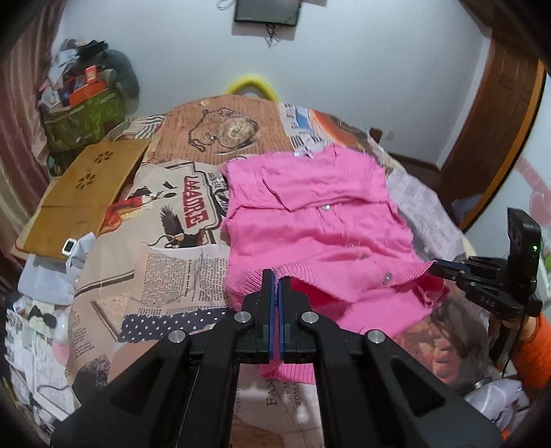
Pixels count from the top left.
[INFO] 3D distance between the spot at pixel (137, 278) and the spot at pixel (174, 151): 39.5 centimetres.
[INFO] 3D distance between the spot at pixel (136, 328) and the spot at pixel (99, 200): 42.0 centimetres.
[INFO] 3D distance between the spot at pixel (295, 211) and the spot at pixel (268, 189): 6.5 centimetres.
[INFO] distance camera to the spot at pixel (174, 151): 51.9 centimetres.
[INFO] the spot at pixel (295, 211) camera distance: 35.3 centimetres.
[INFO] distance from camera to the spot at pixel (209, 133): 61.3 centimetres.
